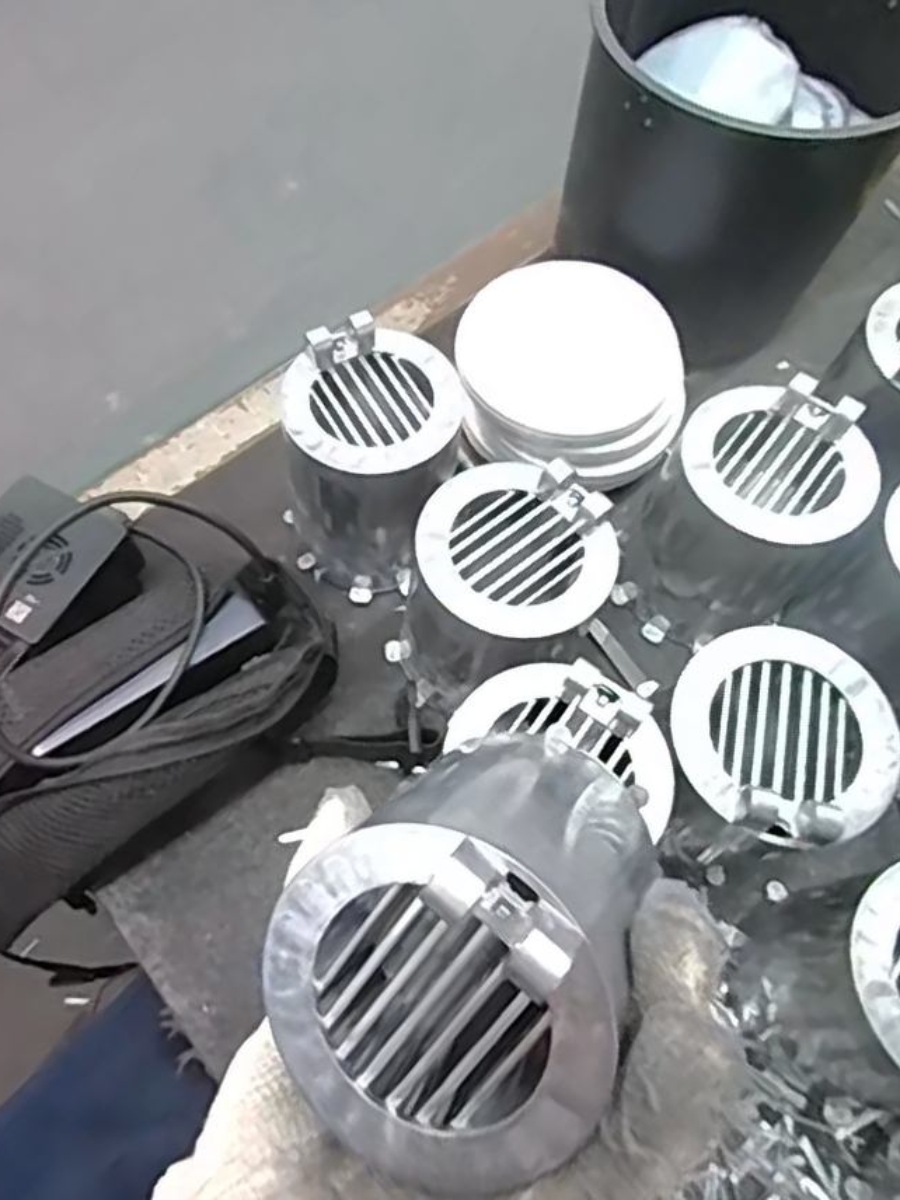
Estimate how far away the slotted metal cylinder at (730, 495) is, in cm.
43.8
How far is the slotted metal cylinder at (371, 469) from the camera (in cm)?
45.4
